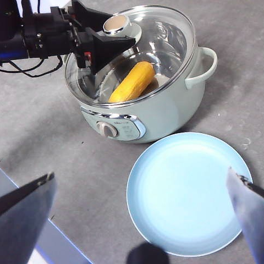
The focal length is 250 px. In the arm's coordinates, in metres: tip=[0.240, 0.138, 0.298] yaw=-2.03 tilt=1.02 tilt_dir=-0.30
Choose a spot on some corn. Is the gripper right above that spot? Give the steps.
Corn: pixel (132, 81)
Where the gripper would land: (191, 262)
Error right in the image ~ -0.069 m
Error up in the image ~ 0.289 m
Image right, in the arm's axes = (cos(yaw), sin(yaw)) = (cos(-2.03), sin(-2.03)) = (-0.443, -0.896)
Image up, in the arm's axes = (-sin(yaw), cos(yaw)) = (0.896, -0.443)
Move = error right * image right + error up * image up = -0.069 * (-0.443, -0.896) + 0.289 * (0.896, -0.443) = (0.290, -0.066) m
Goal = tip + move = (0.240, 0.138) + (0.290, -0.066) = (0.530, 0.072) m
Length of the move = sqrt(0.290**2 + (-0.066)**2) = 0.297 m
Lined up (within 0.02 m)? 0.297 >= 0.02, so no
